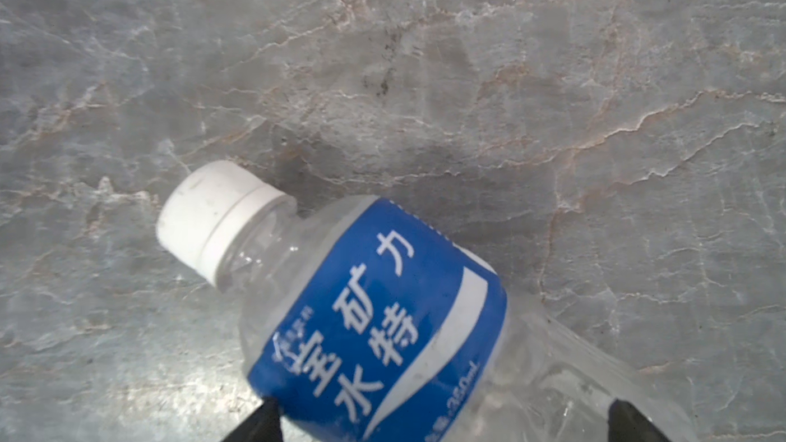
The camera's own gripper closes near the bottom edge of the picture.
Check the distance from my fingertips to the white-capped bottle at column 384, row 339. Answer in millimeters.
27
